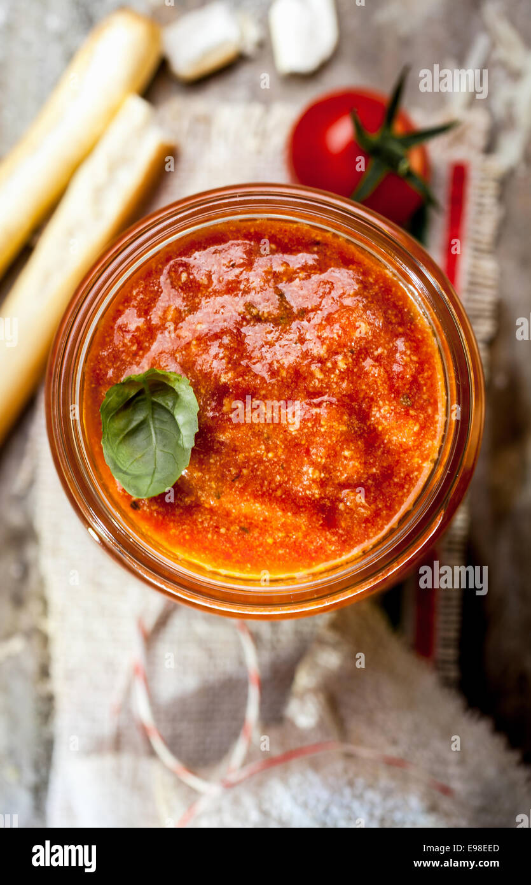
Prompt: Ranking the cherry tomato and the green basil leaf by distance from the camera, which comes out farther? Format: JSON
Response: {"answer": "cherry tomato"}

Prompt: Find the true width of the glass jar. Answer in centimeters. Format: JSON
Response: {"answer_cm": 9.1}

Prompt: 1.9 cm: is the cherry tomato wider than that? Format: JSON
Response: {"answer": true}

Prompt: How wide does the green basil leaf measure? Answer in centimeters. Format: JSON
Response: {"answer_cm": 1.8}

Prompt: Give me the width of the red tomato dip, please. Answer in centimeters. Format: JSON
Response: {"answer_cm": 7.2}

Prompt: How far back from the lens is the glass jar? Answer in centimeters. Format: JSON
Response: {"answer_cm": 23.0}

